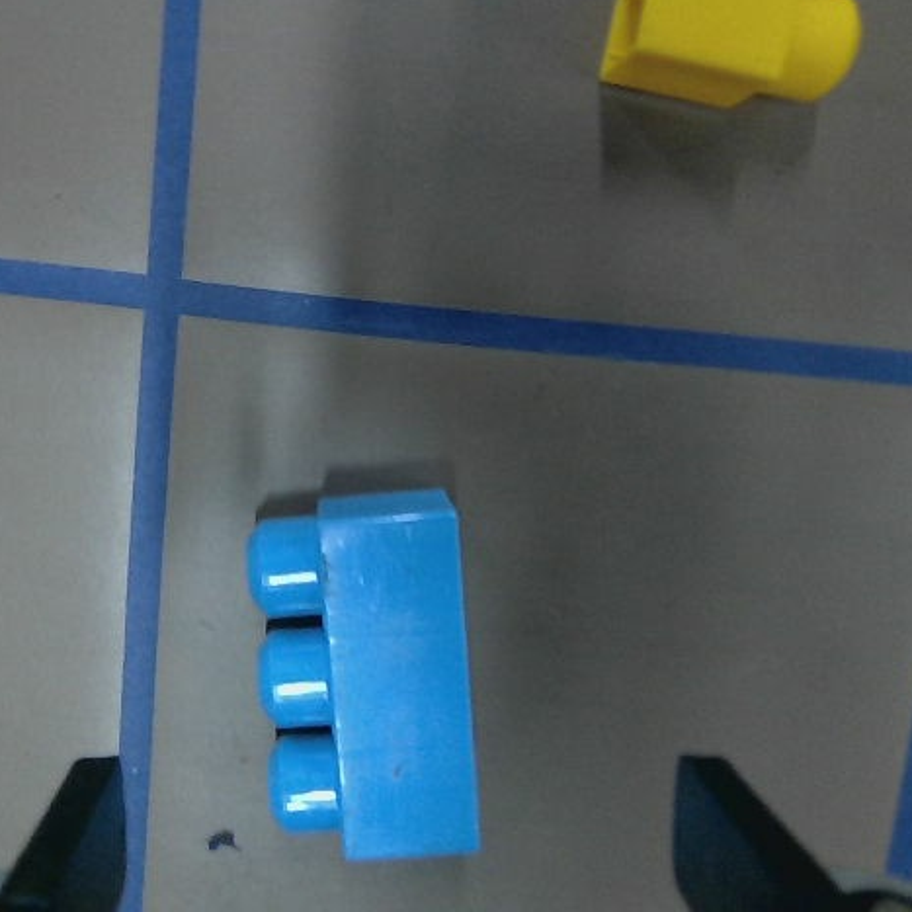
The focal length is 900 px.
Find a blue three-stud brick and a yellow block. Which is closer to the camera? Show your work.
Blue three-stud brick: pixel (379, 770), depth ≈ 22.4 cm
Yellow block: pixel (717, 41), depth ≈ 20.0 cm
Depths: 20.0 < 22.4
Answer: yellow block
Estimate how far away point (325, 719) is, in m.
0.232
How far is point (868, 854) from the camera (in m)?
0.264
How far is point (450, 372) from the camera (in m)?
0.244
